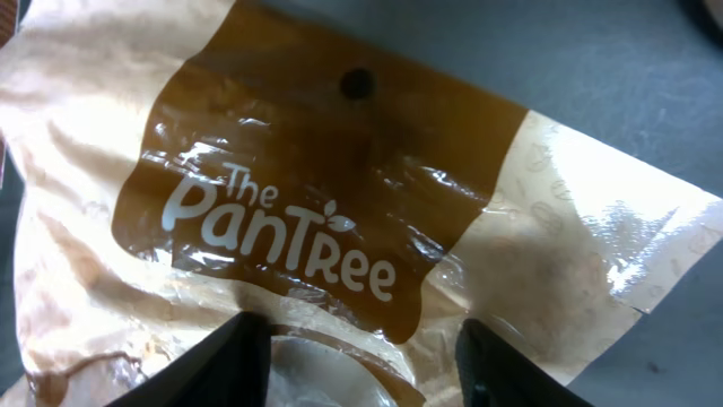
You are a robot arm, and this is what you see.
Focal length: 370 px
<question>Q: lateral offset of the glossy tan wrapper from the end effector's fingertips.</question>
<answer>0.7 cm to the right.</answer>
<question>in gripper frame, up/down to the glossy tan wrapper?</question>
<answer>3.3 cm up.</answer>
